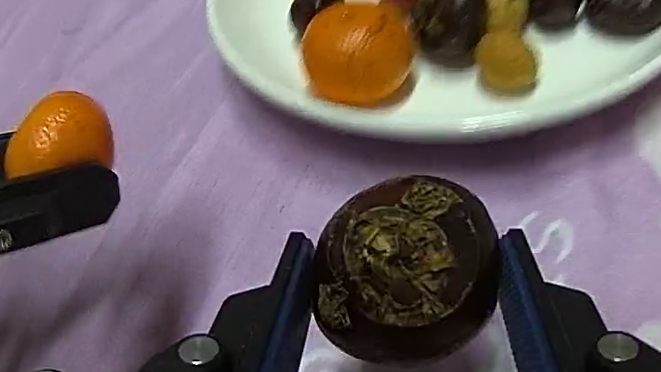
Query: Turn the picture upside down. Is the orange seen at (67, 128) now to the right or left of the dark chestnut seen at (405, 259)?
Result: right
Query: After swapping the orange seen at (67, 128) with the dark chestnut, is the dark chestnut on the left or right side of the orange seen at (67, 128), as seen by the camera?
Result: left
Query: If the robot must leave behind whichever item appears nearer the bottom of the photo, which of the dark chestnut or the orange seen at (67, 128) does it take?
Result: the orange
